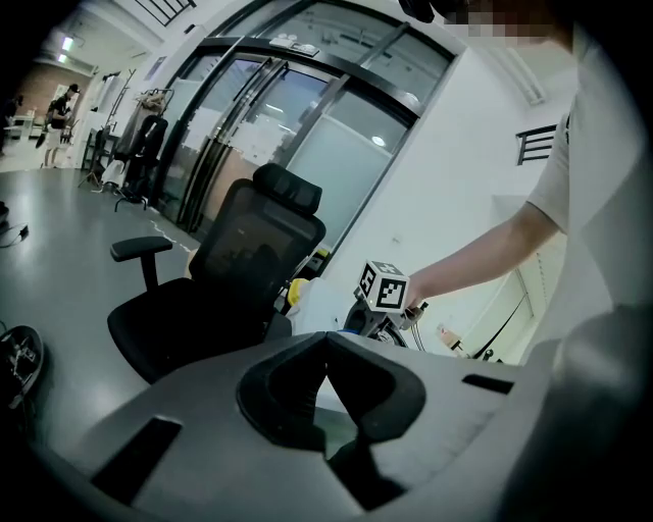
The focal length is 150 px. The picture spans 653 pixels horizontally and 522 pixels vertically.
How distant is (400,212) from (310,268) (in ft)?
4.83

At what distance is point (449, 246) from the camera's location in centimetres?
132.2

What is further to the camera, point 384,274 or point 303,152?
point 303,152

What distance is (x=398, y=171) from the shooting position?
1.15 meters

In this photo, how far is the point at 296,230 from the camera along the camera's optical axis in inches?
27.45

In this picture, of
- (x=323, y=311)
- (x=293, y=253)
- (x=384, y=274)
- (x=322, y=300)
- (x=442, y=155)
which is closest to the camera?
(x=384, y=274)

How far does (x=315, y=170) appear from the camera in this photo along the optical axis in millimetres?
1473

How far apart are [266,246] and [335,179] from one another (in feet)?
3.88

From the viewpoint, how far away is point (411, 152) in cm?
109.7

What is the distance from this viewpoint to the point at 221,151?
132.0cm

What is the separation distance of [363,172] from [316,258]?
1.32 m

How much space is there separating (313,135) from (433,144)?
3.887 ft

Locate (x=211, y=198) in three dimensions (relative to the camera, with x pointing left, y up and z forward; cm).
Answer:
(132.5, 70.6, 152.1)

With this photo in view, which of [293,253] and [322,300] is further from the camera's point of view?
[293,253]

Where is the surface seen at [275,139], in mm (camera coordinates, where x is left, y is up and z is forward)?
(494, 1228, 1321)

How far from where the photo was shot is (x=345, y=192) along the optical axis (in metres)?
1.52

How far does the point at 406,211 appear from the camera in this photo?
1.25m

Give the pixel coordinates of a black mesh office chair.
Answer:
(230, 285)
